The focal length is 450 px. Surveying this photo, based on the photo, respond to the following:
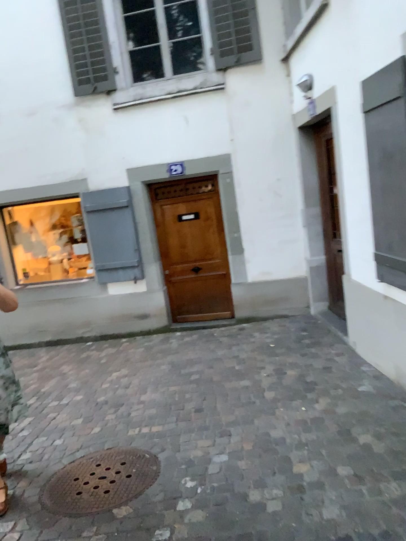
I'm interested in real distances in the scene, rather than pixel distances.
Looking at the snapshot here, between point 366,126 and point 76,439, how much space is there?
3.11 meters

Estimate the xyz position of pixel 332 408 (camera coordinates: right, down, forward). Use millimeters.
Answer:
(906, 1000, 3156)

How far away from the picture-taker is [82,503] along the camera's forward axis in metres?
2.56

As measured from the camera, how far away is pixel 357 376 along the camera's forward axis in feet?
11.9

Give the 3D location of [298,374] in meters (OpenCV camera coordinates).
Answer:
(0.82, 0.94, 3.87)

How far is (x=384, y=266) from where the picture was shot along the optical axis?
10.5 feet

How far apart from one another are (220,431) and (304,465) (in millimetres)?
722

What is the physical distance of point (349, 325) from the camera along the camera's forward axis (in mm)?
4344

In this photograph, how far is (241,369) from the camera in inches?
166

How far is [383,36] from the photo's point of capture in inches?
113

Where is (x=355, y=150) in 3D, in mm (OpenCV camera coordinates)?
(1192, -891, 3521)

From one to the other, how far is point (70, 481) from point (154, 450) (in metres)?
0.55

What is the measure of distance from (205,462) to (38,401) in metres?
2.22

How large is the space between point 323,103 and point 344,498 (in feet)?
11.0

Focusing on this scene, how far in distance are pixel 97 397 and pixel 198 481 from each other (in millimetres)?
1828

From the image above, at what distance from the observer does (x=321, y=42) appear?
161 inches

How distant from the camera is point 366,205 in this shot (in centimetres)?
351

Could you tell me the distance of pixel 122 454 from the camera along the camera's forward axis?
3027 mm
